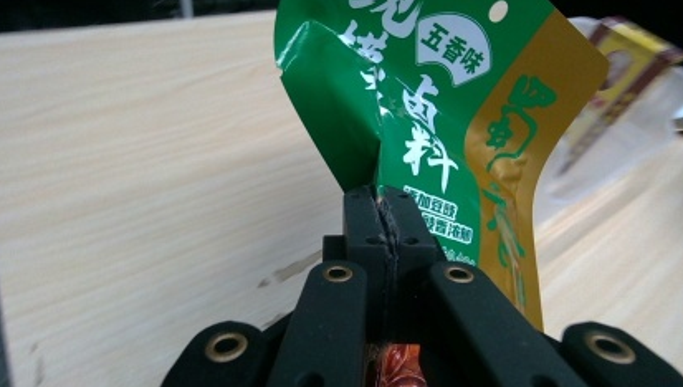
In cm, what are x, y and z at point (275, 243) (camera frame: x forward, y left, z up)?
(23.5, 4.3, -3.3)

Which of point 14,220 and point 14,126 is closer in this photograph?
point 14,220

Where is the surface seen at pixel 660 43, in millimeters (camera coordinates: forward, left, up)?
(255, -230, 108)

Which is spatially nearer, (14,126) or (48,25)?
(14,126)

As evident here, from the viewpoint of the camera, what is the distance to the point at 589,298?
0.26m

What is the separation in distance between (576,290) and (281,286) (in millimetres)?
212

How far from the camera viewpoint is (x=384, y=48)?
0.14 metres

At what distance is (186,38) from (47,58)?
11.9 centimetres

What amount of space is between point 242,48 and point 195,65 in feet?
0.18

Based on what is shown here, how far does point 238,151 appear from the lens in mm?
281

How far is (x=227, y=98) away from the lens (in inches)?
12.59

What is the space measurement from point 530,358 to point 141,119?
1.012 ft

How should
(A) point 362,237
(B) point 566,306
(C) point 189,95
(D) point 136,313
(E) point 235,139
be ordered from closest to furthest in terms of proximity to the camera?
(A) point 362,237
(D) point 136,313
(B) point 566,306
(E) point 235,139
(C) point 189,95

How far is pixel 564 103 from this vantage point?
153 mm

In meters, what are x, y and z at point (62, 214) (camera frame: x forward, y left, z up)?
(0.219, 0.171, -0.013)

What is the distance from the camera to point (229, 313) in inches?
7.93

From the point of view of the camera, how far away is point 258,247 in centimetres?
23.1

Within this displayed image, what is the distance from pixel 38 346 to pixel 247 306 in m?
0.10

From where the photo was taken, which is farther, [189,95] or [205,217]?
[189,95]

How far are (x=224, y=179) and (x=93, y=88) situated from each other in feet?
0.48

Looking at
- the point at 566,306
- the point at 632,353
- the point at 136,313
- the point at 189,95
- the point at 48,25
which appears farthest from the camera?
the point at 48,25

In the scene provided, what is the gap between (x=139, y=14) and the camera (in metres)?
1.40

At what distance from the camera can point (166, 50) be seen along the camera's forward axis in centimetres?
34.7
